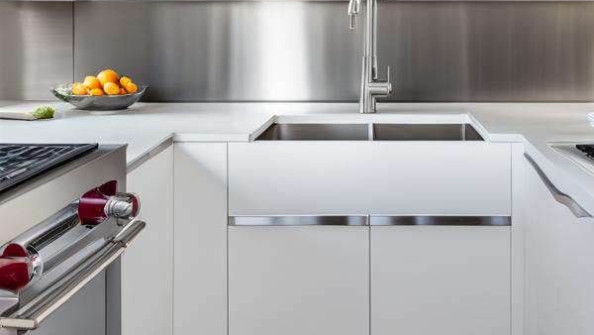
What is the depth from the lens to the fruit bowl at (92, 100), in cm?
305.7
